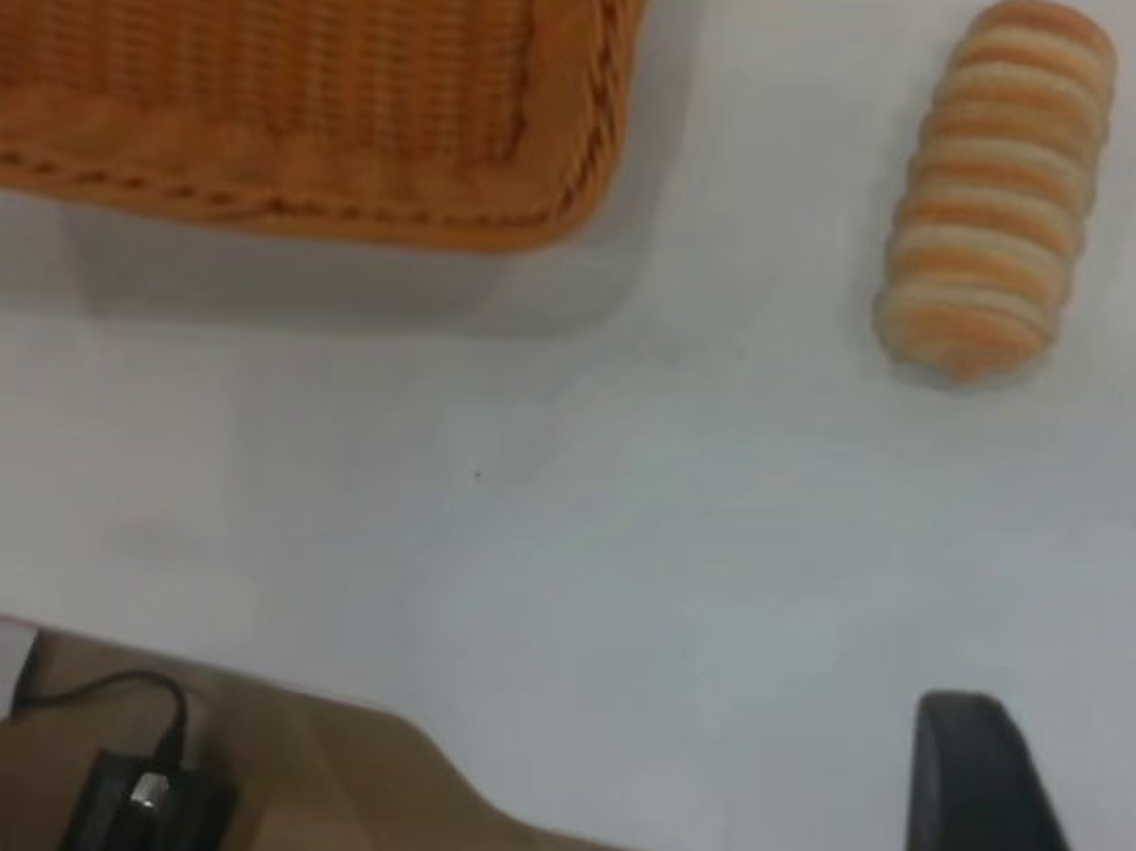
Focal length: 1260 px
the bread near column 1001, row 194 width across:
2.4 inches
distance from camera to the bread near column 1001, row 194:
16.8 inches
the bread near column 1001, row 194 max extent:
5.6 inches
